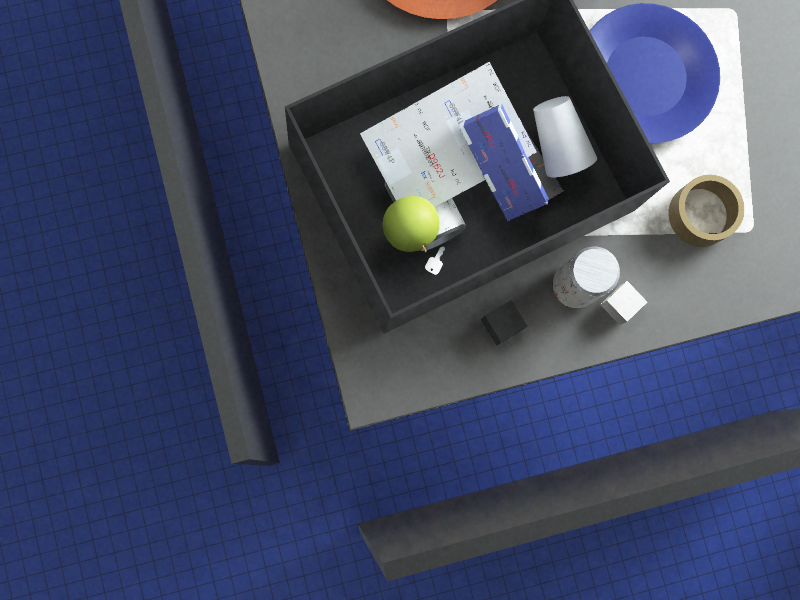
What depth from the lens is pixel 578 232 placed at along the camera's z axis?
1.531m

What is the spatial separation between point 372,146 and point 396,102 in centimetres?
14.4

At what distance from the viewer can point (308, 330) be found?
7.174ft

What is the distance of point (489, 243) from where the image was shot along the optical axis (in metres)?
1.610

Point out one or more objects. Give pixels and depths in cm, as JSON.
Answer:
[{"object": "box", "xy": [504, 162], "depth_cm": 148.7}, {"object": "cube", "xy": [623, 303], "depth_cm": 157.3}]

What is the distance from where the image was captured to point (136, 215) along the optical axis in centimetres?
219.7

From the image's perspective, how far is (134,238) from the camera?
2.190m

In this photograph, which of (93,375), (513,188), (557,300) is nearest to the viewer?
(513,188)

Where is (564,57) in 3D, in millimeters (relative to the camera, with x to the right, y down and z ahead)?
(230, -339, 1604)

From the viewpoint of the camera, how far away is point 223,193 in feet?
7.265

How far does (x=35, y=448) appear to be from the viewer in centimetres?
212.1

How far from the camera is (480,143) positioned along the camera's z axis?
1480 mm

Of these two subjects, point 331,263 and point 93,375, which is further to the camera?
point 93,375

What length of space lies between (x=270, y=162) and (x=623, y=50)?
0.813m

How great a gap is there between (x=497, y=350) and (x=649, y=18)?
1.753 feet

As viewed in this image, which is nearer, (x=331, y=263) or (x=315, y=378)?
(x=331, y=263)

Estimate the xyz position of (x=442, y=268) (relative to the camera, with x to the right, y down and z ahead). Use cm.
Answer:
(5.9, -4.4, 160.0)

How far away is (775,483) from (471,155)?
1086 mm
